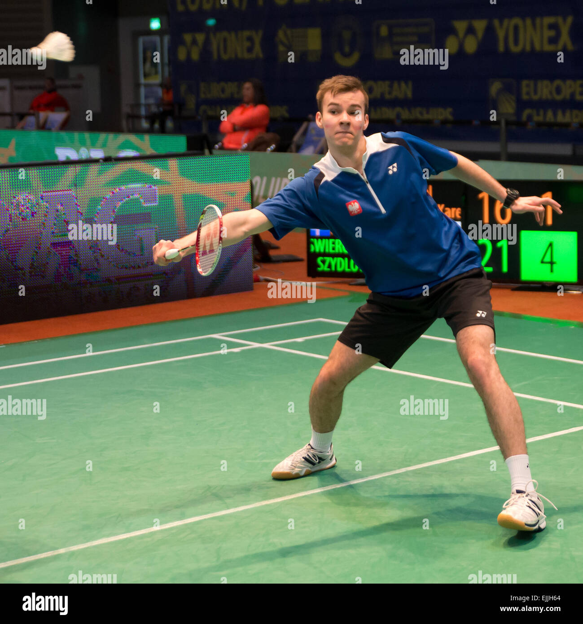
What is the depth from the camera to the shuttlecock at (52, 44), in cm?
693.8
